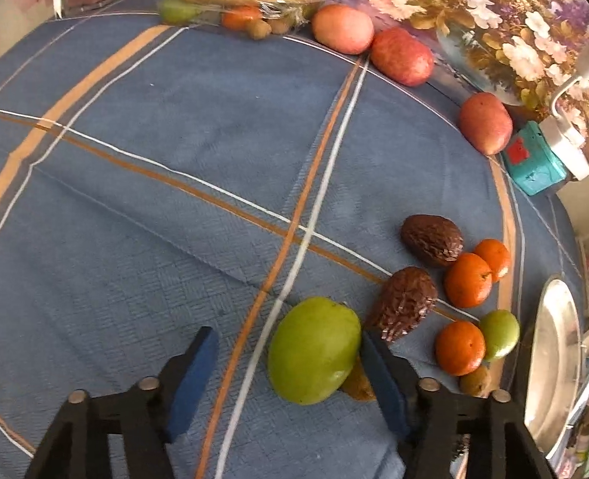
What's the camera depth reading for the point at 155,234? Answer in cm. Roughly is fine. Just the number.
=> 12
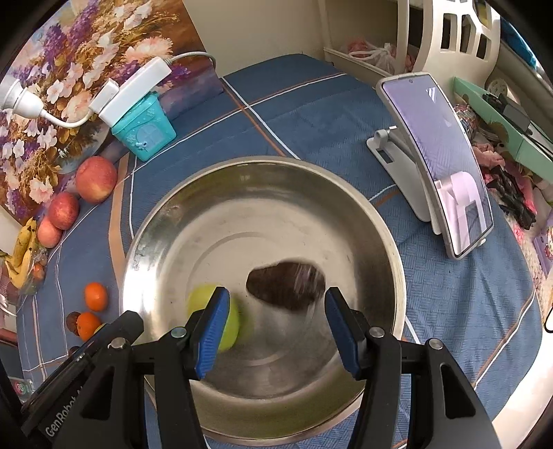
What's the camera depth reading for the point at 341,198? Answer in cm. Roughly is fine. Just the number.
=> 15
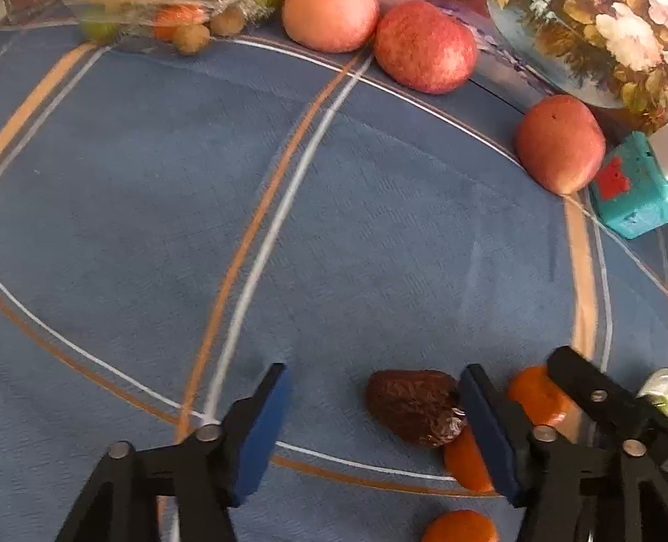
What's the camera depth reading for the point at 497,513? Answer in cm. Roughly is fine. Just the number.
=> 12
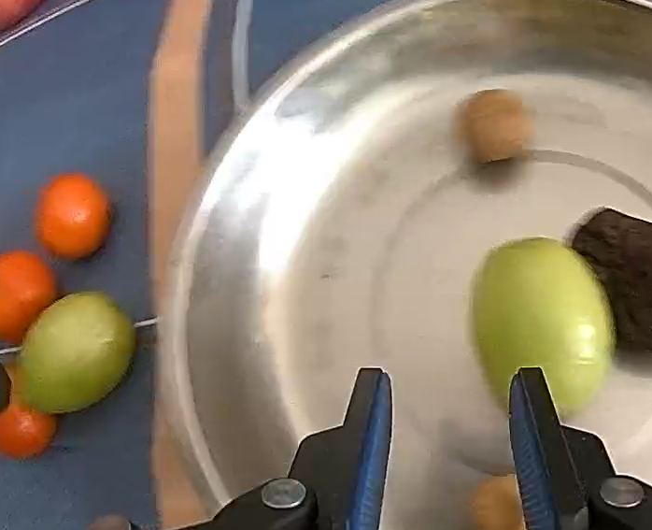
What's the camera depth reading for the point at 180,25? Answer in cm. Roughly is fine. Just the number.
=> 26
